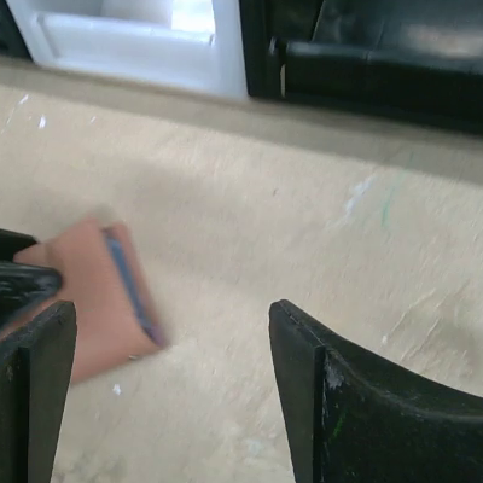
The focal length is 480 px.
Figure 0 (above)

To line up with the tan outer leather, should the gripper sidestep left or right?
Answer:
left
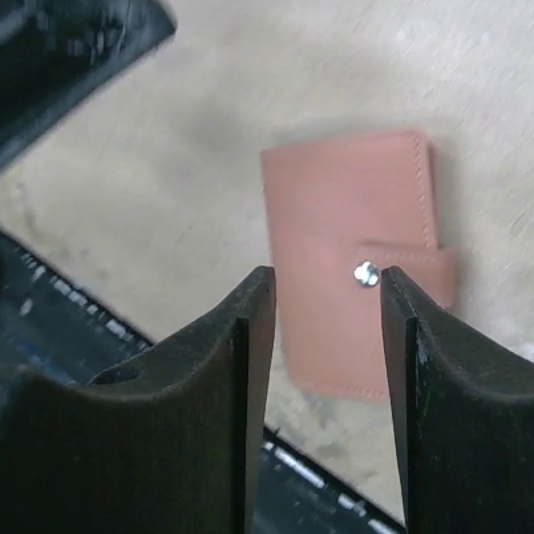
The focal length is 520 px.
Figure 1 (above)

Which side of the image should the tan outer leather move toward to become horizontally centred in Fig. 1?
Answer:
left
